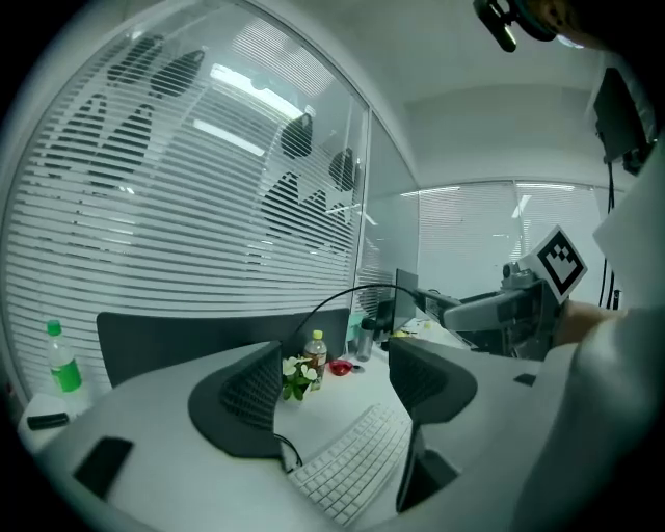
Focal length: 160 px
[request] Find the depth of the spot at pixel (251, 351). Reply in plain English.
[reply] The range from the camera to the spot at pixel (251, 351) is 6.4 centimeters.
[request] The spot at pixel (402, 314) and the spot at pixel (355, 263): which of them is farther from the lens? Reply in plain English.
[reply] Of the spot at pixel (402, 314) and the spot at pixel (355, 263), the one farther from the camera is the spot at pixel (402, 314).
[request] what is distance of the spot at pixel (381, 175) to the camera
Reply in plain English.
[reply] Seen from the camera, the spot at pixel (381, 175) lies at a depth of 98.1 centimeters.
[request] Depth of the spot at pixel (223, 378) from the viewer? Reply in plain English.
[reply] The range from the camera to the spot at pixel (223, 378) is 4.2 centimeters.
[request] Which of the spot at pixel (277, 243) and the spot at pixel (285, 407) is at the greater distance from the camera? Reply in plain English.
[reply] Between the spot at pixel (277, 243) and the spot at pixel (285, 407), the more distant from the lens is the spot at pixel (277, 243).
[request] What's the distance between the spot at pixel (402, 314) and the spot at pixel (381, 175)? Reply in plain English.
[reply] Taking depth into account, the spot at pixel (402, 314) and the spot at pixel (381, 175) are 94.7 centimeters apart.
